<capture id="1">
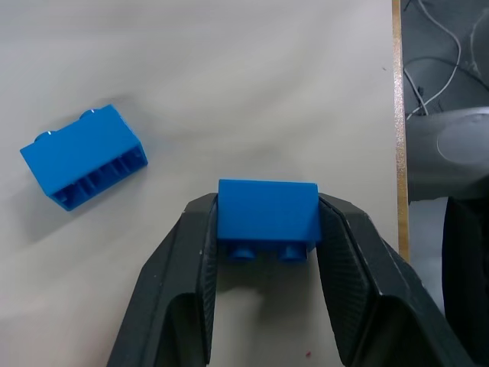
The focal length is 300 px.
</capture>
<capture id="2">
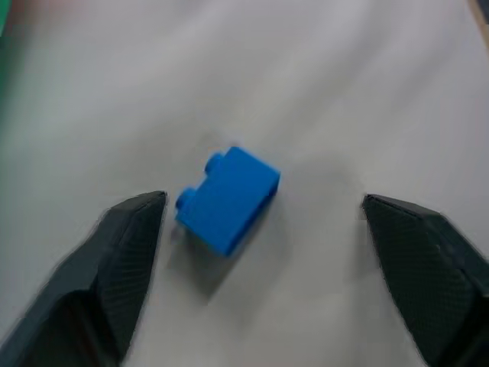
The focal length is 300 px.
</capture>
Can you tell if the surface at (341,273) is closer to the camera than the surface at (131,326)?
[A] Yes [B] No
[B]
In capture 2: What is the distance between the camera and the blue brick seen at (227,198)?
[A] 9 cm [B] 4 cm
[A]
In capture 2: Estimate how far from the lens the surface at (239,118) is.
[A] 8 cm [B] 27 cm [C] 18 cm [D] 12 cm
[D]
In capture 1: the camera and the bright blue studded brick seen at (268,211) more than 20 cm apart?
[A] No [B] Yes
[A]
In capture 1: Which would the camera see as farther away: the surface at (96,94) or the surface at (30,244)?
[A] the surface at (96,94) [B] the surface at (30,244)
[A]
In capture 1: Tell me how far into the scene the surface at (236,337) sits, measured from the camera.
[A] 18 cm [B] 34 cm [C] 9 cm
[C]
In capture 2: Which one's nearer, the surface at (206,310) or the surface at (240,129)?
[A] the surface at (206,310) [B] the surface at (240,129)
[A]
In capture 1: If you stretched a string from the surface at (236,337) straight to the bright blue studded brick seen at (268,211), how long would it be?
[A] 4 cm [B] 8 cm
[A]
